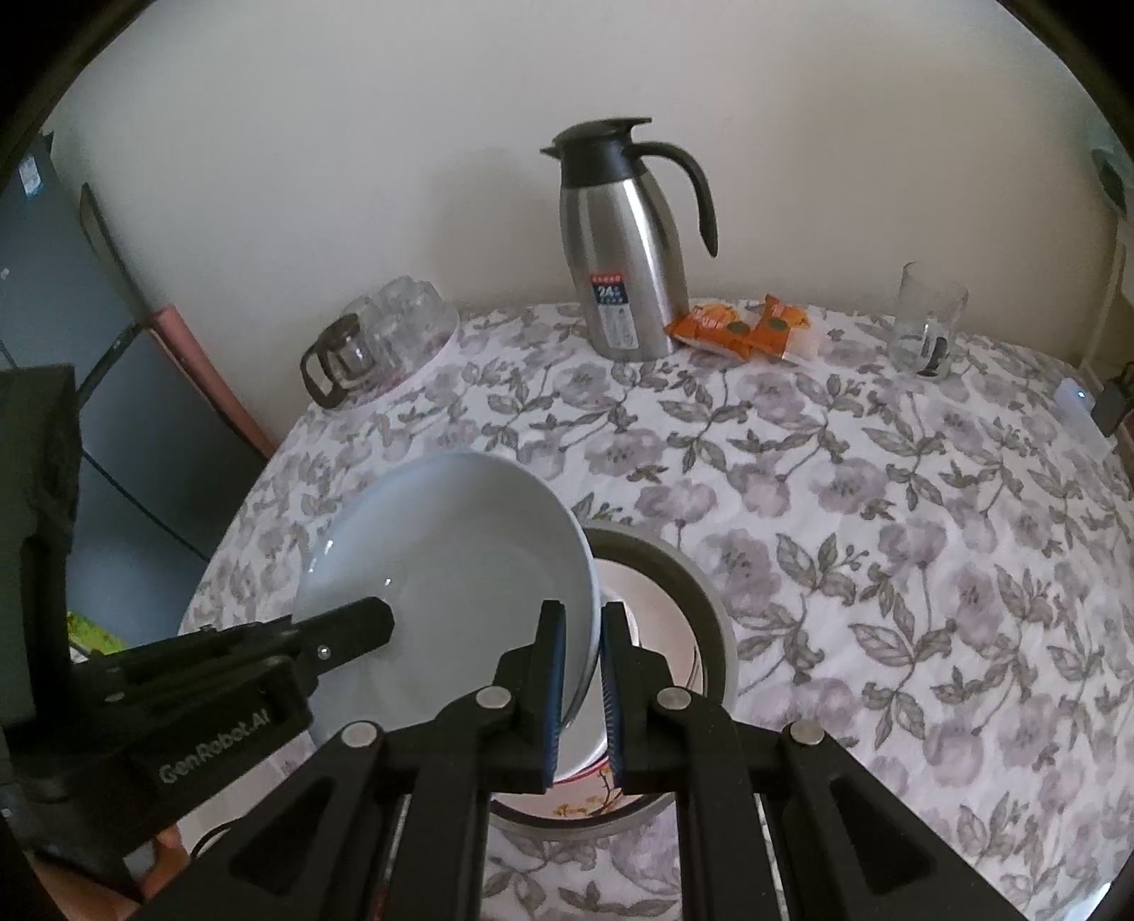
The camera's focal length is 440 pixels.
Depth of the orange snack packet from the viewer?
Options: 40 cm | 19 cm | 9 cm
40 cm
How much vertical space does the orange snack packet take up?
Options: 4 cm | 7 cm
4 cm
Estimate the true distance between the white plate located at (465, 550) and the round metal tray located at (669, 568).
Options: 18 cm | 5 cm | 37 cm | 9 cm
18 cm
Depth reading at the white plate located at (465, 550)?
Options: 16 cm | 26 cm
16 cm
